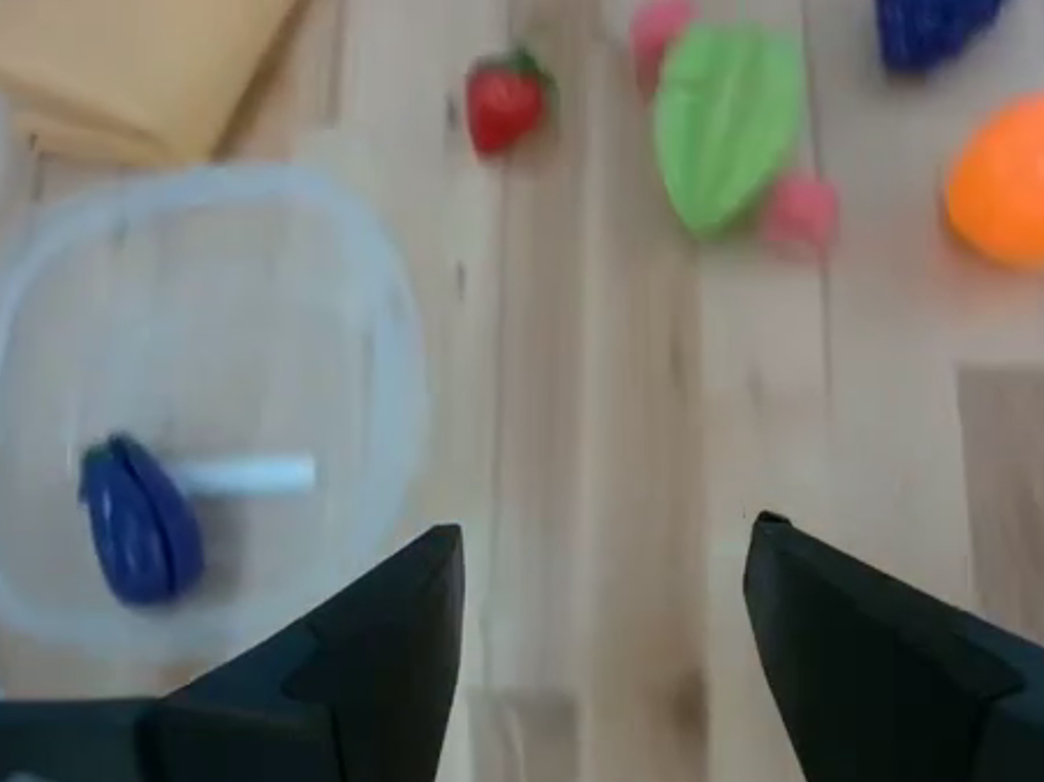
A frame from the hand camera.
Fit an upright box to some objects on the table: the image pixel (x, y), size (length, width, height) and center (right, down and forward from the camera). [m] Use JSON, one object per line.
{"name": "green toy leaf", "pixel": [730, 100], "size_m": [0.071, 0.050, 0.040], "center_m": [0.072, -0.091, 0.278]}
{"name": "red toy strawberry", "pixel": [510, 96], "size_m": [0.036, 0.024, 0.029], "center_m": [-0.005, -0.113, 0.304]}

